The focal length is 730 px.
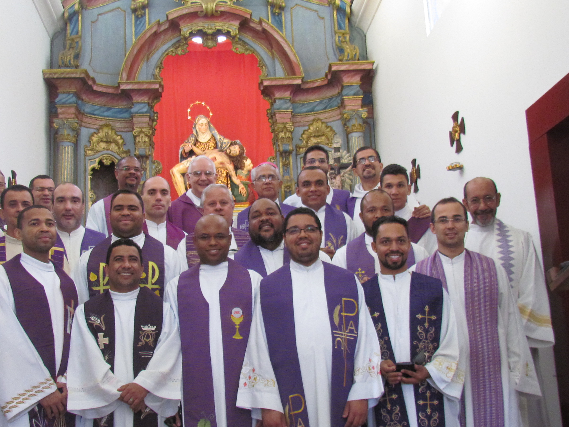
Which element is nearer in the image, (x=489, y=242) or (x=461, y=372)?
(x=461, y=372)

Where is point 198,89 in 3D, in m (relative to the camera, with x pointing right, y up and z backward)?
(-1.23, 1.76, -10.42)

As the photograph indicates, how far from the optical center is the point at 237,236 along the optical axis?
5178mm

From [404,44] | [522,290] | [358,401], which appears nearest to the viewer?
[358,401]

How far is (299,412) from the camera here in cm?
335

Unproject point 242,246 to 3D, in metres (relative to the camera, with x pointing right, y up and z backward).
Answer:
(-0.25, -0.20, -4.41)

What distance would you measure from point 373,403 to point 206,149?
6.69 m

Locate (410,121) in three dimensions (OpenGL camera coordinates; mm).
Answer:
(1327, 971, -7880)

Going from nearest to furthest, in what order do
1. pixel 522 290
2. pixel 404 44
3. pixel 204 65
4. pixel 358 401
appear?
1. pixel 358 401
2. pixel 522 290
3. pixel 404 44
4. pixel 204 65

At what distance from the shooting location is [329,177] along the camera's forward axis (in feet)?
22.7

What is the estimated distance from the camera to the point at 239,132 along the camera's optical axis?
34.0ft

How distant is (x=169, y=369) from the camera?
341 centimetres

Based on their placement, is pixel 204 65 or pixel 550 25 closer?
pixel 550 25

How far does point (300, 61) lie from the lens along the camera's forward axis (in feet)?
32.4

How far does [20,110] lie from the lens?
306 inches

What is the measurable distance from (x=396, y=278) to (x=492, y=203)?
1.10 m

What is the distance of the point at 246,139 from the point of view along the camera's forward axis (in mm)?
10331

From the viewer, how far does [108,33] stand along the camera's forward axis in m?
9.72

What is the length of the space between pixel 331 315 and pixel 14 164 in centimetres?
506

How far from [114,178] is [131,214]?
5386 mm

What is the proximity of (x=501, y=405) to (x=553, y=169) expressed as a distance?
1.62m

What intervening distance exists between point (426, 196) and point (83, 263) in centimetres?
393

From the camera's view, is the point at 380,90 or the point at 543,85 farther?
the point at 380,90
